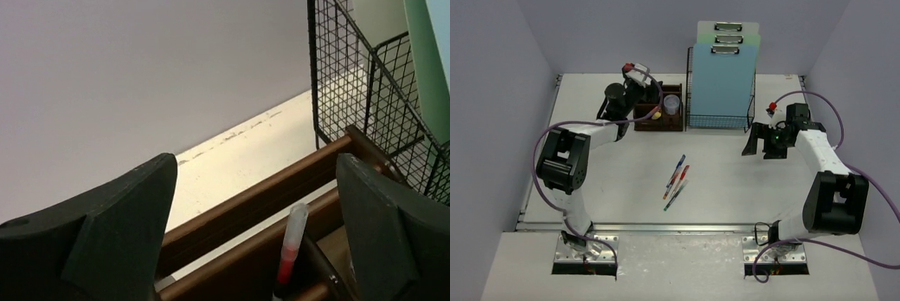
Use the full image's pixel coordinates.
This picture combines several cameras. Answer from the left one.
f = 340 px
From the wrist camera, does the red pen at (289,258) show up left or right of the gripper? right
